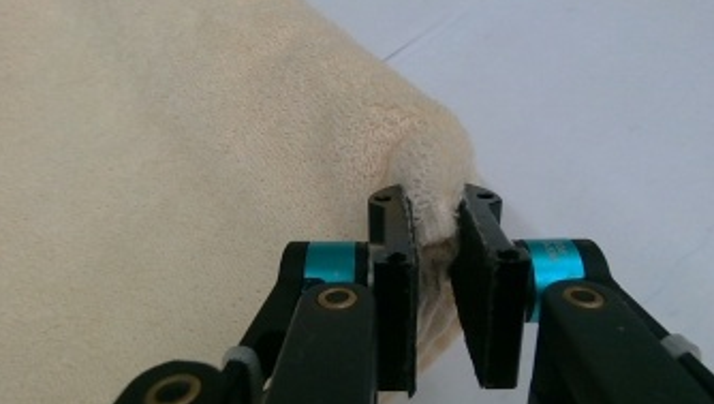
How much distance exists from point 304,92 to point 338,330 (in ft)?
0.43

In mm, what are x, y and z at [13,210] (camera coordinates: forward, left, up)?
(187, 134, -3)

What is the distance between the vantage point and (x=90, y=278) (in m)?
0.17

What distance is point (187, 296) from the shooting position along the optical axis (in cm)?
16.5

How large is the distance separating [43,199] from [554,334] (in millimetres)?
196

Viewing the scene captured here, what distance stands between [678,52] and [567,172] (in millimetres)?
77

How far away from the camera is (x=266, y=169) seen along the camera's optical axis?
0.17 metres

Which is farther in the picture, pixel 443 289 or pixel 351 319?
pixel 443 289

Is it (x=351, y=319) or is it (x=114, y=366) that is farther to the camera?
(x=114, y=366)

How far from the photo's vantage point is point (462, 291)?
0.09 meters

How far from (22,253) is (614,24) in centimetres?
25.5

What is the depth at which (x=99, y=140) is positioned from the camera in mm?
196

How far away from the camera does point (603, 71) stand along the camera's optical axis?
18.5 cm

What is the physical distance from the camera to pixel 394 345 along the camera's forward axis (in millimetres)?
80

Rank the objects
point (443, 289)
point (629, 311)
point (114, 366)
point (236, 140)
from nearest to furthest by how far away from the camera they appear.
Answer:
point (629, 311) < point (443, 289) < point (114, 366) < point (236, 140)

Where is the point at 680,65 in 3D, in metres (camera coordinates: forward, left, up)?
(0.183, -0.133, 0.056)

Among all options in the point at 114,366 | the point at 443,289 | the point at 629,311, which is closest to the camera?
the point at 629,311

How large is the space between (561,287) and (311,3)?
7.36 inches

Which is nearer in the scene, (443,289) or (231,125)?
(443,289)

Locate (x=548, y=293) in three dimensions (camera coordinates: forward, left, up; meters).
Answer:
(0.070, -0.029, -0.014)

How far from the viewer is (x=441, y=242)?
102 millimetres

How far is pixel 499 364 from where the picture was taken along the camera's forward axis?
8.1cm

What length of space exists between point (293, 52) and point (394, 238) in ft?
0.43
